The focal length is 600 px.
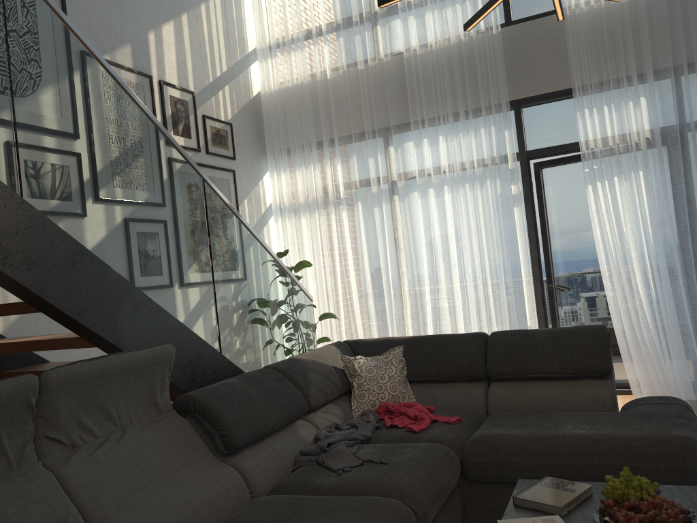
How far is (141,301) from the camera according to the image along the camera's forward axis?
2538 mm

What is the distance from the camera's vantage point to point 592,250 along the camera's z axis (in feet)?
16.6

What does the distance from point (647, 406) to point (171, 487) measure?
2.23 metres

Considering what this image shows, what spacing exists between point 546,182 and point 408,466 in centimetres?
356

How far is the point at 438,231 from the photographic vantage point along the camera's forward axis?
513 centimetres

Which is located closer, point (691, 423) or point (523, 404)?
point (691, 423)

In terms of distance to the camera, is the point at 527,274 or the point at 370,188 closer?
the point at 527,274

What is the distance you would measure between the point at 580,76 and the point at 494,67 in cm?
69

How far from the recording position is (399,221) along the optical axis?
5.40 m

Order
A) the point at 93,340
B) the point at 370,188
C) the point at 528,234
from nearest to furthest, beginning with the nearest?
the point at 93,340
the point at 528,234
the point at 370,188

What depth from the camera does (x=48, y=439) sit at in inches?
77.0

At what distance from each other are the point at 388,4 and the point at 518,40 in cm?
323

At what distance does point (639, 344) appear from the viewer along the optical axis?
169 inches

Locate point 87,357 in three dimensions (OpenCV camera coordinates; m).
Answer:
(-1.61, 0.59, 3.73)

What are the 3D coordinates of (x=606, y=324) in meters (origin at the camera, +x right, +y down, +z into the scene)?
(2.14, 0.52, 5.01)

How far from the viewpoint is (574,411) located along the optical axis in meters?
3.09

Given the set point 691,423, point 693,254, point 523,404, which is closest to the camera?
point 691,423

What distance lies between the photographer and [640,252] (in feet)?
14.6

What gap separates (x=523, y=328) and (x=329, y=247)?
6.19 ft

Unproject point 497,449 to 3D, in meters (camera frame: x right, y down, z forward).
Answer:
(0.65, 0.82, 2.62)

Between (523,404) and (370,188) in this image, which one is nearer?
(523,404)

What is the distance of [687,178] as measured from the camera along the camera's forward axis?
14.7ft

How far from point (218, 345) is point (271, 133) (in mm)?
3212
